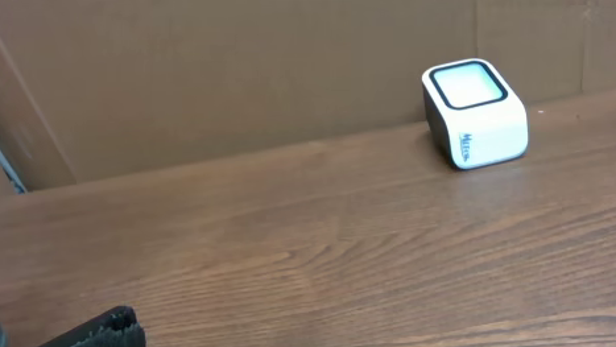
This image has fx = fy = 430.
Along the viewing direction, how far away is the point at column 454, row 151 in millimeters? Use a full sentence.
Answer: The depth at the point at column 454, row 151 is 453 millimeters.
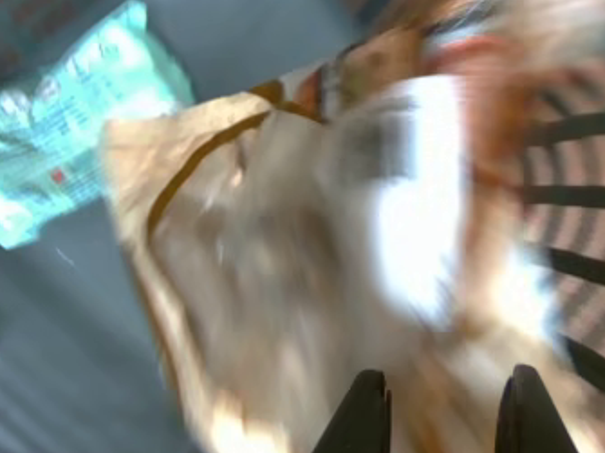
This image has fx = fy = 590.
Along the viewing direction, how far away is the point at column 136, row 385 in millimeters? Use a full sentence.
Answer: The depth at the point at column 136, row 385 is 362 millimeters.
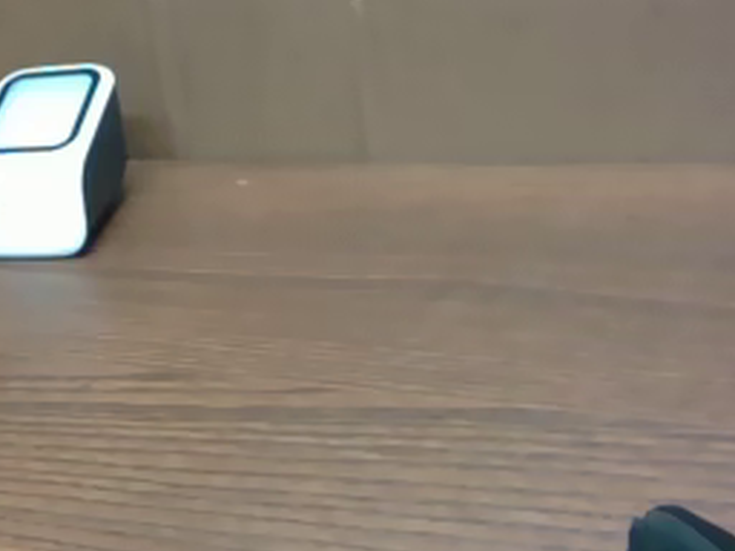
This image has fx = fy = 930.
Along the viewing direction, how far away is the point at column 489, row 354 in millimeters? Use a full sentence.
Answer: The depth at the point at column 489, row 354 is 453 millimeters.
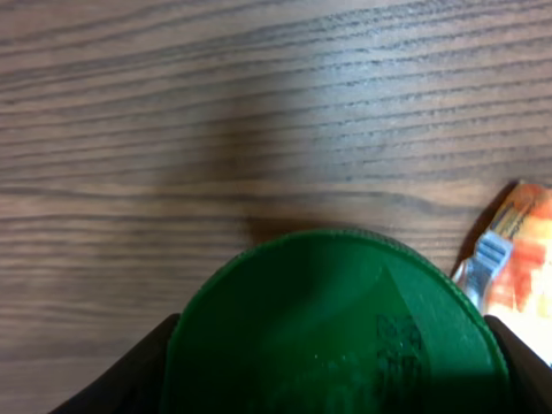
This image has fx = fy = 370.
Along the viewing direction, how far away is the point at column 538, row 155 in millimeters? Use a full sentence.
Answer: The depth at the point at column 538, row 155 is 154 millimeters.
